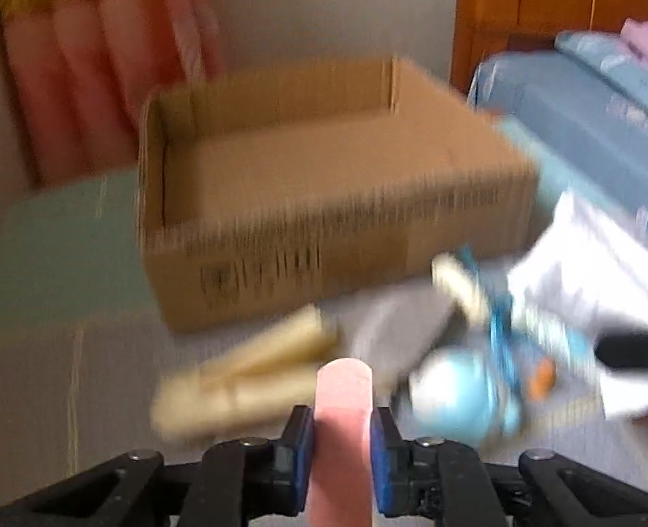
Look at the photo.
Where along the depth axis is point <636, 131>, counting from the camera? Roughly is fine. Use a full sentence.
Point <636, 131> appears at a camera distance of 79 centimetres.
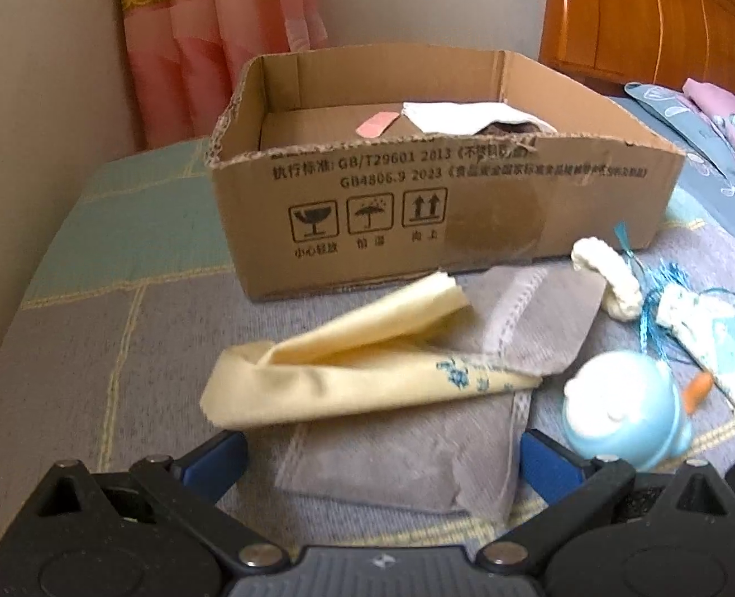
Where along the depth axis is point <265, 440>, counting from the camera? Roughly is fine. Use a full sentence.
Point <265, 440> appears at a camera distance of 15 centimetres.
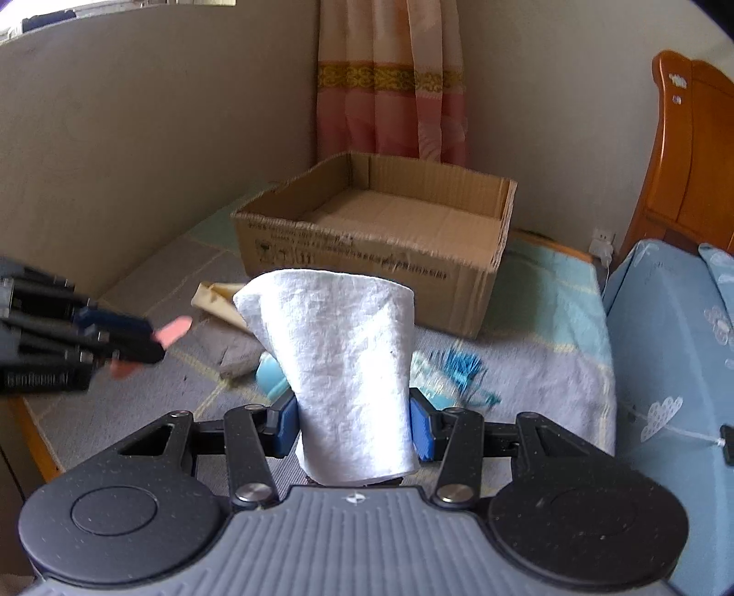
Where along the depth axis is point <416, 53>, counting from the camera? Roughly is fine. Use a full sentence.
Point <416, 53> appears at a camera distance of 55 centimetres.
